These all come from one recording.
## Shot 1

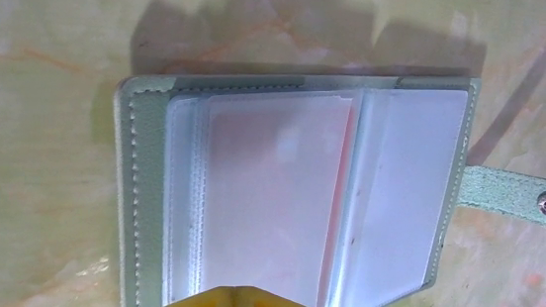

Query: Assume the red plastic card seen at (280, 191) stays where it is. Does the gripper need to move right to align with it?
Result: Yes.
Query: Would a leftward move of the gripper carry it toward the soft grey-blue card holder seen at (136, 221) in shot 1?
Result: Yes.
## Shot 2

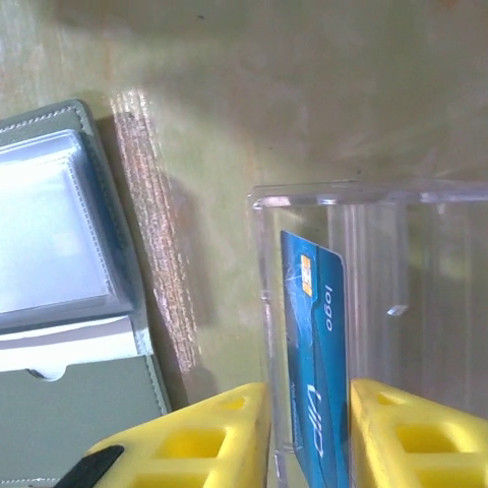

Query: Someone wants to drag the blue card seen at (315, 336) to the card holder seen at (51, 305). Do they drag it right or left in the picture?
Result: Left.
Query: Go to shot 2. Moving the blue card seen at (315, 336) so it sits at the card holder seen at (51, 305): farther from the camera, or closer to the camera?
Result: Farther.
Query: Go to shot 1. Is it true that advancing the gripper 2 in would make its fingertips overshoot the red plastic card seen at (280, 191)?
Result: Yes.
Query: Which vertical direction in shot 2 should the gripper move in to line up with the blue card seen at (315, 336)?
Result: Up.
